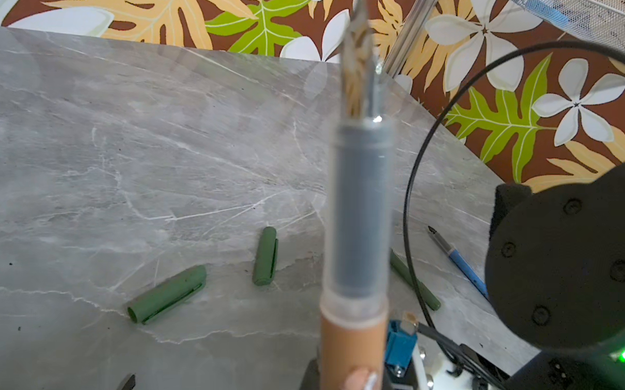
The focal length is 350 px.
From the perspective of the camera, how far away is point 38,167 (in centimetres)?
30.9

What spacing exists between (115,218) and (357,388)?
29.5cm

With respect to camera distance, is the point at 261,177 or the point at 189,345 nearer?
the point at 189,345

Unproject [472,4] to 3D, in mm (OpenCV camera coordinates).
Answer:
(345, -380, 703)

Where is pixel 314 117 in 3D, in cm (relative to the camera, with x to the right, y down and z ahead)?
(0.6, -11.5, 54.6)

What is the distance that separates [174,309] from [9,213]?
0.14 metres

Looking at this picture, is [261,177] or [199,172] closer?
[199,172]

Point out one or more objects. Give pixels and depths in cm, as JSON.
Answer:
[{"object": "orange-brown pen", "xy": [356, 223], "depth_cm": 5.2}]

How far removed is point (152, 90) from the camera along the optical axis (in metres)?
0.44

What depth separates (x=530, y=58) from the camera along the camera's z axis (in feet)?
2.09

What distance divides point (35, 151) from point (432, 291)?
399 millimetres

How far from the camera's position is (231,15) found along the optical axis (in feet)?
1.81

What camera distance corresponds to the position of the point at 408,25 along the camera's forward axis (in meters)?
0.79

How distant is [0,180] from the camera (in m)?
0.29

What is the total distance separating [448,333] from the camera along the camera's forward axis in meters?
0.35

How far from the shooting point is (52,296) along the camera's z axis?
247 millimetres

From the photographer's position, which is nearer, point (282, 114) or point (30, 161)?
point (30, 161)

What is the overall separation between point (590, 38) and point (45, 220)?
735mm
